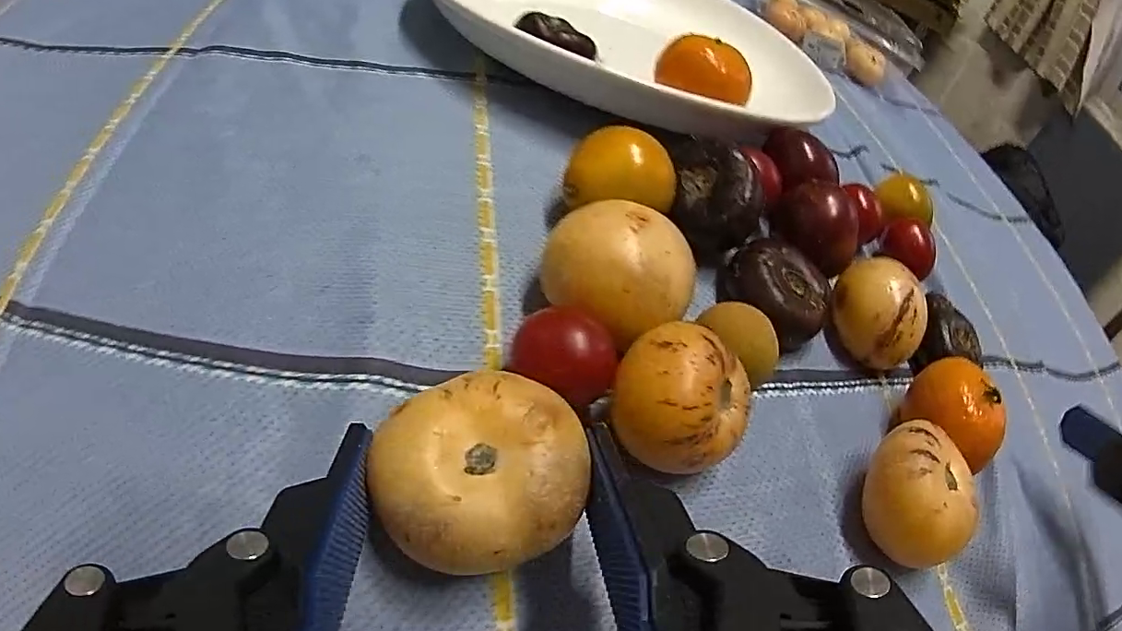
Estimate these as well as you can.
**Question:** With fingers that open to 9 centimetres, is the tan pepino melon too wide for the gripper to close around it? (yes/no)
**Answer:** no

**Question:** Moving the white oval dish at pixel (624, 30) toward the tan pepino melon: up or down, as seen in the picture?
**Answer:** down

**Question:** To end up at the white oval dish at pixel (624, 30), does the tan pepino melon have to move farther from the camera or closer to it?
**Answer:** farther

